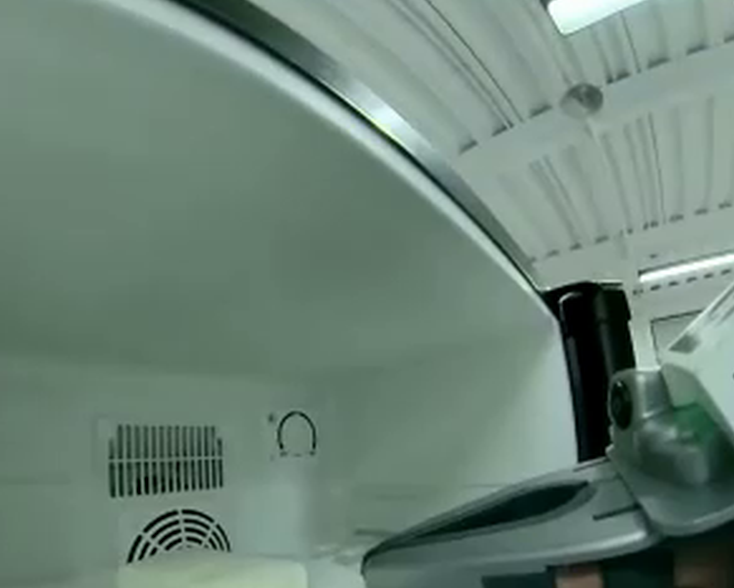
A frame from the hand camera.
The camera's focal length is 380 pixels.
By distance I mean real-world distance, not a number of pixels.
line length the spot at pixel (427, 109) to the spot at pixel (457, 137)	0.42 meters
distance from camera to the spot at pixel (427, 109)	3.05 meters
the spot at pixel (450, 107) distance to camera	3.05 meters
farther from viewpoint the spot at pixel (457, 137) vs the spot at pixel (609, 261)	the spot at pixel (609, 261)
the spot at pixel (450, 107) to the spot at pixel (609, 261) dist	3.42 meters
